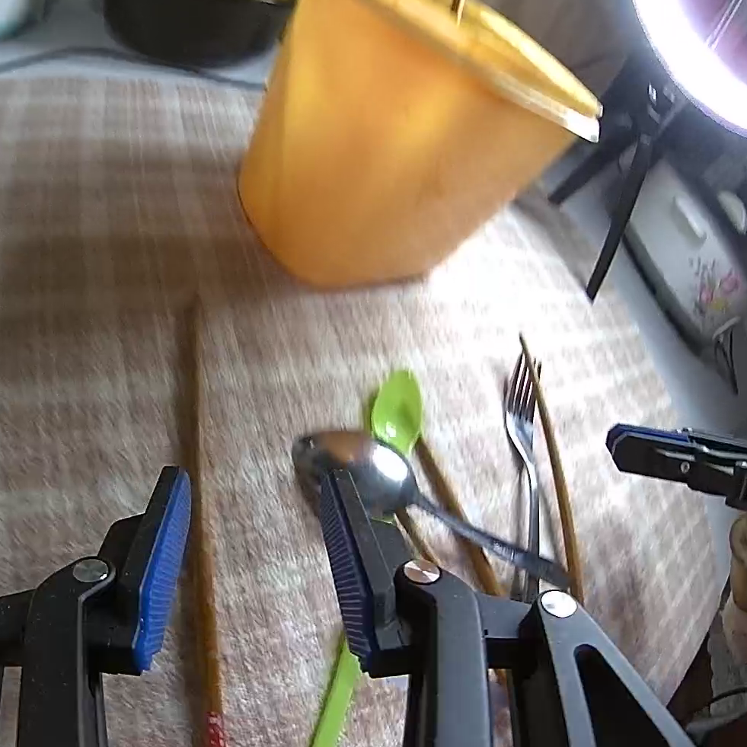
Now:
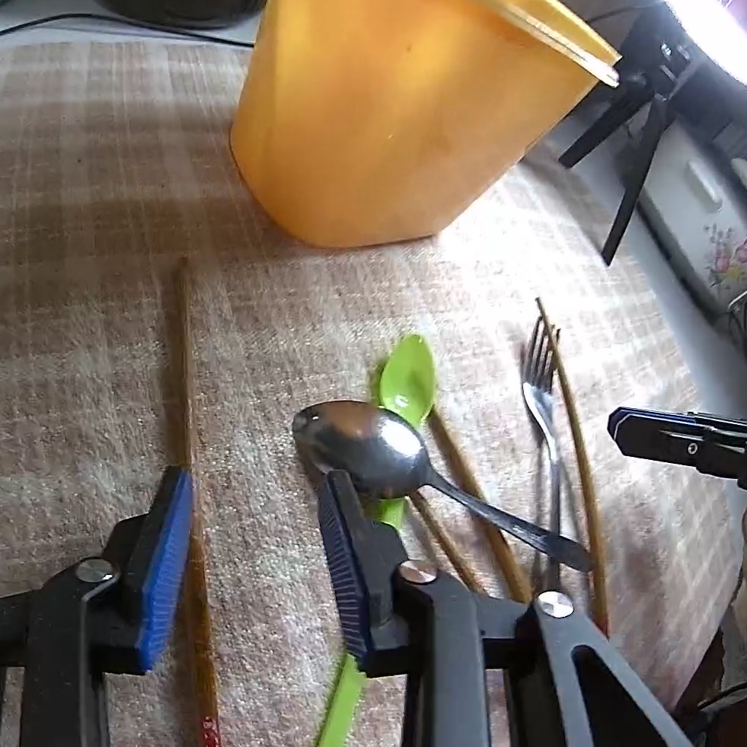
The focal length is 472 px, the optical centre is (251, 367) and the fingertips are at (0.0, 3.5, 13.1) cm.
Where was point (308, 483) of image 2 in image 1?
[305, 502]
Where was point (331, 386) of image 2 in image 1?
[327, 415]
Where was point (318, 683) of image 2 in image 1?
[313, 684]
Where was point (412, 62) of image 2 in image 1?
[410, 123]
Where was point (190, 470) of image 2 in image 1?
[198, 486]
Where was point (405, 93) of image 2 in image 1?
[403, 149]
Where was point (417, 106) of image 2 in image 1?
[414, 159]
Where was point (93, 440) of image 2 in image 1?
[112, 459]
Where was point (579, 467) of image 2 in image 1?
[557, 493]
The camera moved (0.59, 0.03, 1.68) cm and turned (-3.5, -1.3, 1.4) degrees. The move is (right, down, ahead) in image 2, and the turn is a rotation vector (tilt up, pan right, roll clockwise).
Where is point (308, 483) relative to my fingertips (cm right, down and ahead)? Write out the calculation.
In image 1: (305, 502)
Lens distortion: too large to triangulate
Estimated depth: about 15.9 cm
Right of the camera = (x - centre x) * depth / focal length = (308 - 251) * 15.9 / 472 = 1.9 cm
Down from the camera = (y - centre y) * depth / focal length = (483 - 367) * 15.9 / 472 = 3.9 cm
From the fingertips = (right, down, depth) - fingertips = (1.9, 3.9, 15.9) - (0.0, 3.5, 13.1) = (1.9, 0.4, 2.8) cm
Between the fingers? no
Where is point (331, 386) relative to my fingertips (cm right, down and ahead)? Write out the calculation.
In image 1: (327, 415)
Lens distortion: small
With the camera's turn undone = (327, 415) rotated by (3.5, 1.3, -1.4) degrees = (338, 384)
Disparity in x = 338 - 331 = 7 px, too small to triangulate
Estimated depth: about 17.8 cm
Right of the camera = (x - centre x) * depth / focal length = (331 - 251) * 17.8 / 472 = 3.0 cm
Down from the camera = (y - centre y) * depth / focal length = (386 - 367) * 17.8 / 472 = 0.7 cm
From the fingertips = (right, down, depth) - fingertips = (3.0, 0.7, 17.8) - (0.0, 3.5, 13.1) = (3.0, -2.8, 4.7) cm
Between the fingers? no
